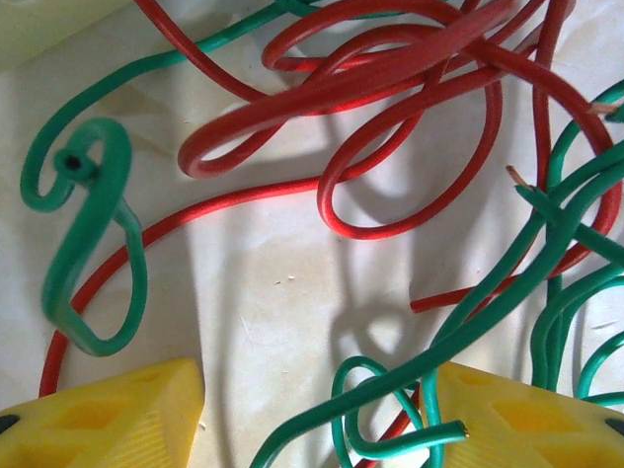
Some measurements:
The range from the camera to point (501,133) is 0.112 m.
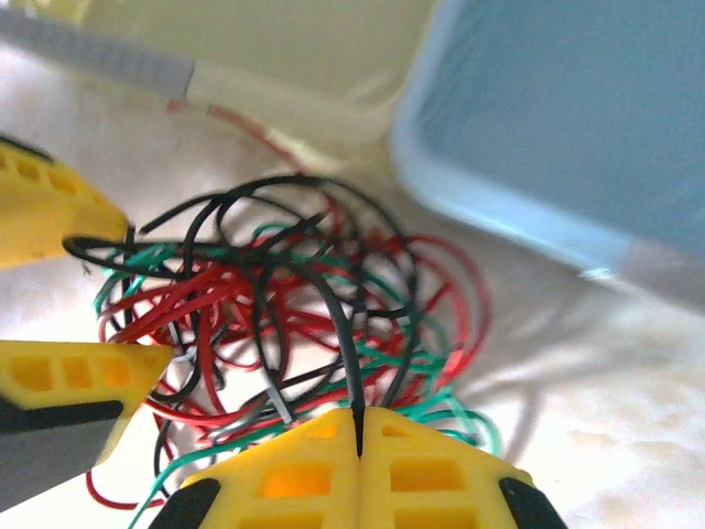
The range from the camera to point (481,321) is 0.189 m.
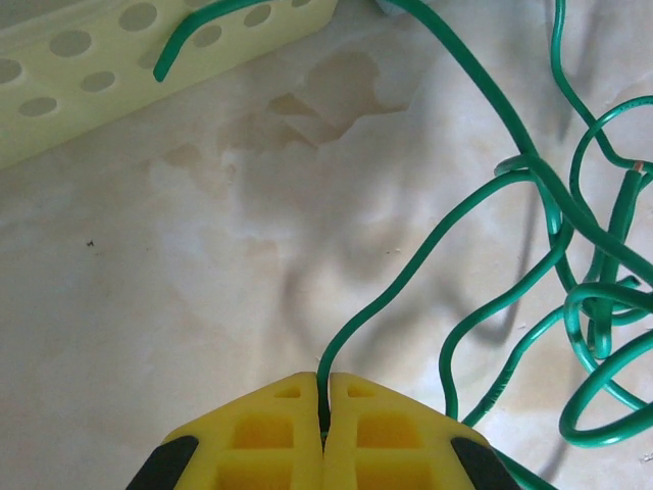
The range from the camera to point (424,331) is 0.126 m.
